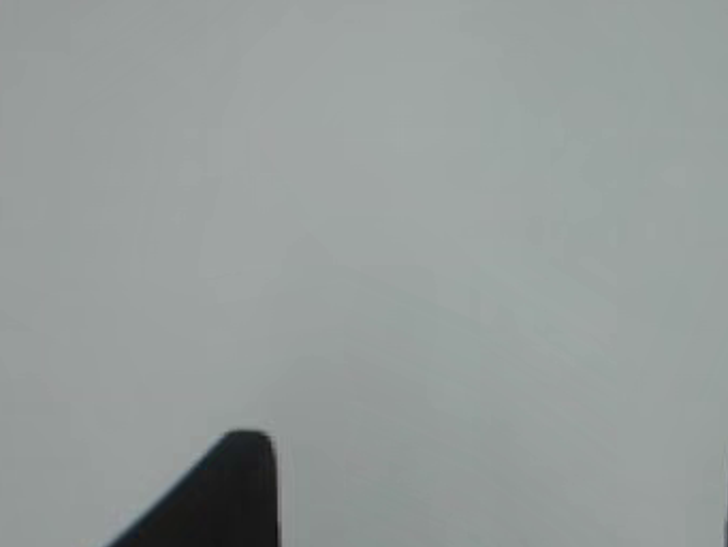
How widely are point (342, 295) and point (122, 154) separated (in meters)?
0.16

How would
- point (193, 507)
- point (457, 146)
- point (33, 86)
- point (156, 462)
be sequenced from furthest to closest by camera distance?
point (33, 86), point (457, 146), point (156, 462), point (193, 507)

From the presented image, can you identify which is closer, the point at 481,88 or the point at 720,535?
the point at 720,535

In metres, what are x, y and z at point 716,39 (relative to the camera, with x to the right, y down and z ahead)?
(0.206, -0.137, 0.591)

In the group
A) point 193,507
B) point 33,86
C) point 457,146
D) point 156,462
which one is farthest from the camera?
point 33,86

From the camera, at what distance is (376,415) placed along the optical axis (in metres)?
0.44

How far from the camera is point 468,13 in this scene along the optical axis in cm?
63.2

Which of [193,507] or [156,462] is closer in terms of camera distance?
[193,507]

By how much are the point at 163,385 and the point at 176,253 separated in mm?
79

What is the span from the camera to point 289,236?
52.0cm

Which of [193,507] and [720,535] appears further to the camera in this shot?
[720,535]

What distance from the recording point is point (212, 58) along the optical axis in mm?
627

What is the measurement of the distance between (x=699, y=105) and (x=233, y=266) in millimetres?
263

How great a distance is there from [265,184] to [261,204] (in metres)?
0.01

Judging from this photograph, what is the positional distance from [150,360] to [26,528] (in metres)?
0.08

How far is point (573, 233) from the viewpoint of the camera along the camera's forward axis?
500 mm

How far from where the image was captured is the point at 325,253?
50.9cm

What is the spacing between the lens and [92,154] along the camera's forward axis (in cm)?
57.9

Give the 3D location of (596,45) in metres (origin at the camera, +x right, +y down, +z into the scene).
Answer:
(0.136, -0.133, 0.599)

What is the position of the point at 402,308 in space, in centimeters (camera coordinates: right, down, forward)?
(1.8, 1.6, 48.0)

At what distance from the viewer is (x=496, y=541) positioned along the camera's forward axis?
398 mm

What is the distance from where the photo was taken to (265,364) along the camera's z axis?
46.9 cm

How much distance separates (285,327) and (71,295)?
105 millimetres
